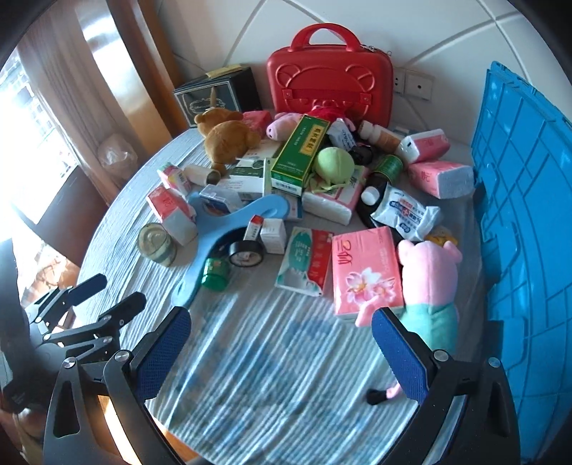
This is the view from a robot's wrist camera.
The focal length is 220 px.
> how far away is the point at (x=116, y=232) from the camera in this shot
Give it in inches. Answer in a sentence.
The estimated depth of the point at (x=116, y=232) from the camera is 19.8 in.
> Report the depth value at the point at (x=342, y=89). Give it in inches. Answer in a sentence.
From where the picture was taken, the point at (x=342, y=89) is about 15.2 in away.
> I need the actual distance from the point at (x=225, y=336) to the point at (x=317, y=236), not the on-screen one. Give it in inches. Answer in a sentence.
Between the point at (x=225, y=336) and the point at (x=317, y=236), the distance is 8.4 in.
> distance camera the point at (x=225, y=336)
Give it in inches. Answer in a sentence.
The distance from the camera to the point at (x=225, y=336) is 12.2 in.
